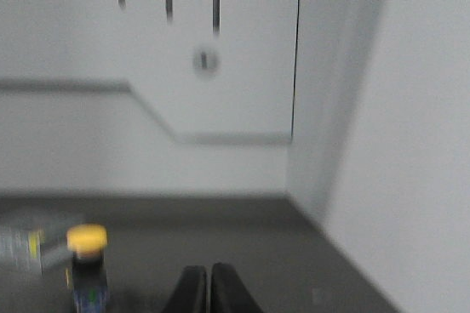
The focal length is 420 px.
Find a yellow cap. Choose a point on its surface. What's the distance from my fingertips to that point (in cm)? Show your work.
Where the fingertips would meet: at (208, 295), depth ≈ 12.0 cm
Yellow cap: at (86, 237), depth ≈ 41.8 cm
Forward = object depth − fingertip depth = 41.8 − 12.0 = 29.8 cm
Right of the fingertips ≈ -12.0 cm
Down from the fingertips ≈ 1.7 cm
Total distance = √(forward² + right² + down²) = √(29.8² + (-12.0)² + 1.7²) = 32.2 cm
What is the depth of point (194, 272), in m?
0.109
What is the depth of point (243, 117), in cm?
95.2
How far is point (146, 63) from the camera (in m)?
0.915
